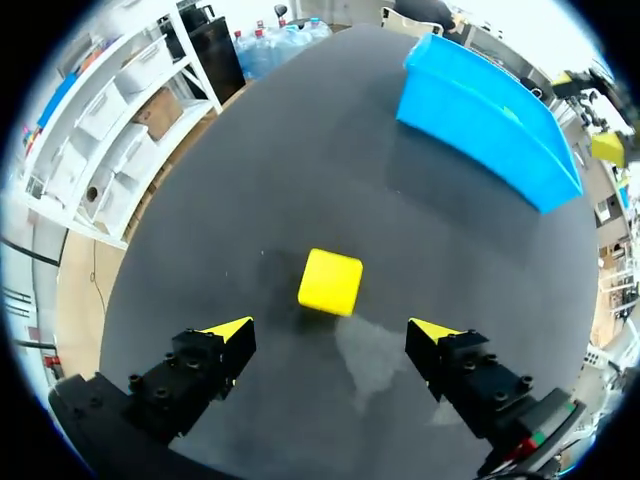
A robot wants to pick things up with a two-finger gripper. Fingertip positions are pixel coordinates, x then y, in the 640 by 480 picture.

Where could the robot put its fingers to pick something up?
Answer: [[290, 273], [369, 295]]

